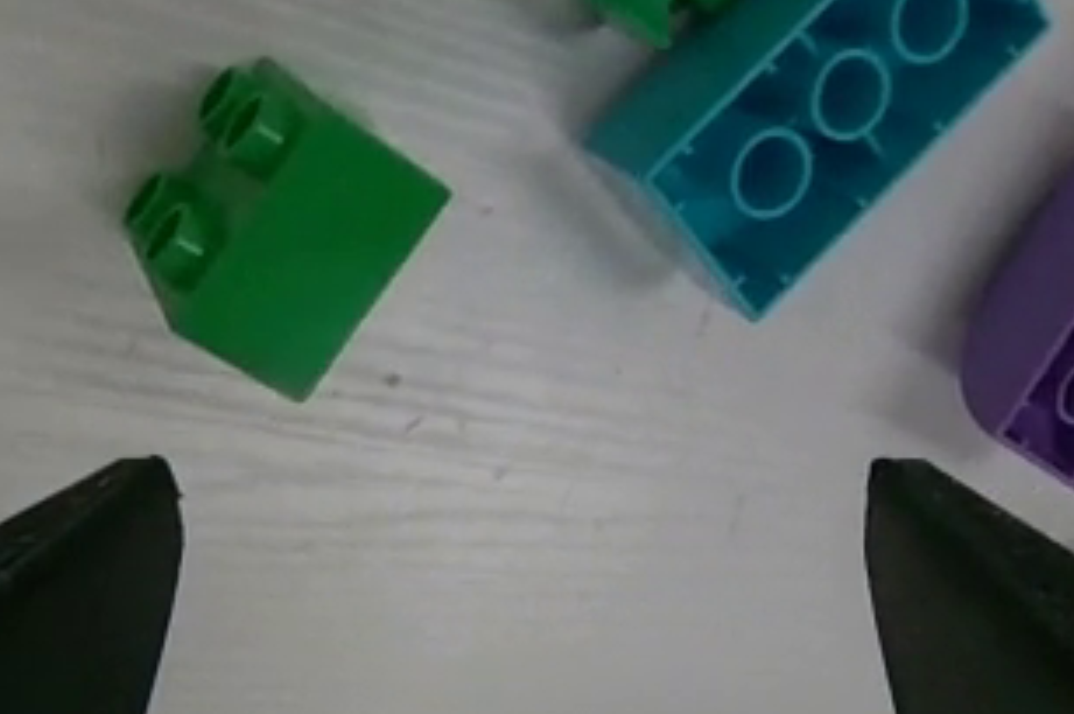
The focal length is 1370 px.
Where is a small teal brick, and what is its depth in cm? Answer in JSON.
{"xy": [848, 57], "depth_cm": 19.4}
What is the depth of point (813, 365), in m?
0.236
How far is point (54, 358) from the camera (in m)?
0.181
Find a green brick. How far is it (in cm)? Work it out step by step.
Location: (271, 239)
Edge pixels: (191, 337), (349, 115)
Size in the image = sqrt((349 - 191)^2 + (337 - 115)^2) = 272 px
Physical size: about 3.1 cm
Distance from the camera = focal length * physical size / size in the image = 1370 * 3.1 / 272 = 15.6 cm
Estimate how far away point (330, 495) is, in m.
0.206
